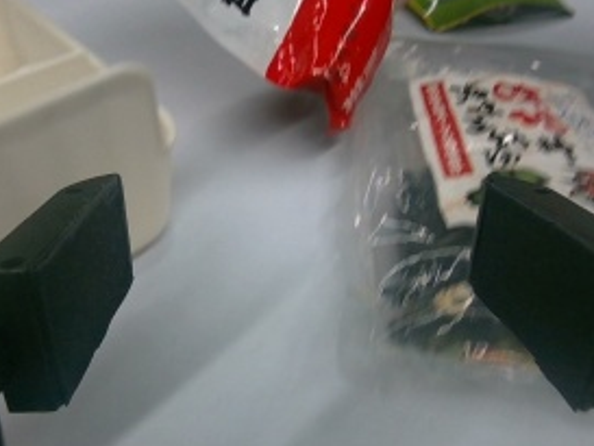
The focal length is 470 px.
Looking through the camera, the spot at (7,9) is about 9 inches away.
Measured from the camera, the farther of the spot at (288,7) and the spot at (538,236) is the spot at (288,7).
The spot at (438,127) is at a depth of 10 inches.
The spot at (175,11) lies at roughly 14 inches from the camera.
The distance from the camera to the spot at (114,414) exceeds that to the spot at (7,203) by 1 inch.
